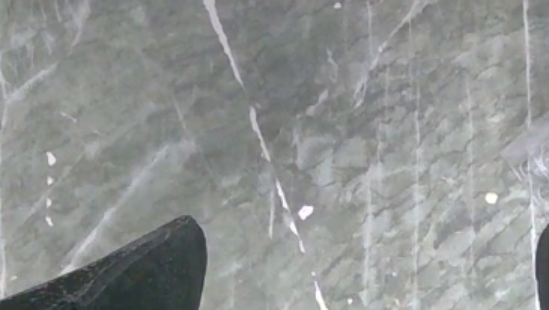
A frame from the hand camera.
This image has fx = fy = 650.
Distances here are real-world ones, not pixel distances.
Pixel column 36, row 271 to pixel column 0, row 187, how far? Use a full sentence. As the crow flies, pixel column 36, row 271 to pixel column 0, row 187 is 4.4 cm.
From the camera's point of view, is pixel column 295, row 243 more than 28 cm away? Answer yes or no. Yes.
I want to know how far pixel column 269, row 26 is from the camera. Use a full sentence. Pixel column 269, row 26 appears at a camera distance of 37.2 cm.
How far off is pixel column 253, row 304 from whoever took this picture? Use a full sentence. From the lens, pixel column 253, row 304 is about 34.4 cm away.
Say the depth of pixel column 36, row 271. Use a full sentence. The camera is separated from pixel column 36, row 271 by 33.3 cm.
